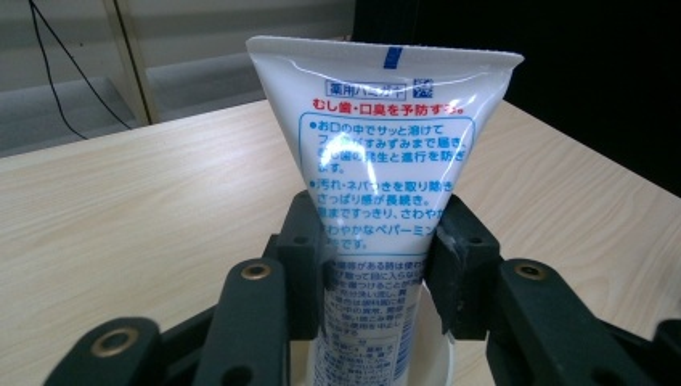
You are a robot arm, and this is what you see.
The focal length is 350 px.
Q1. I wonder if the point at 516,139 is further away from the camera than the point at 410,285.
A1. Yes

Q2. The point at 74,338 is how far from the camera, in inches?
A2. In camera coordinates, the point at 74,338 has a depth of 7.8 inches.

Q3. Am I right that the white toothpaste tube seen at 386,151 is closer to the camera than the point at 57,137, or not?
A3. Yes

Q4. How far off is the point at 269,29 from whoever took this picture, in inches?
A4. The point at 269,29 appears at a camera distance of 57.2 inches.

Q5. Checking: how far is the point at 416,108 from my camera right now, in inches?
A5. The range from the camera to the point at 416,108 is 3.4 inches.

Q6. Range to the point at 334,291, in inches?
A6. Relative to the camera, the point at 334,291 sits at a depth of 3.5 inches.

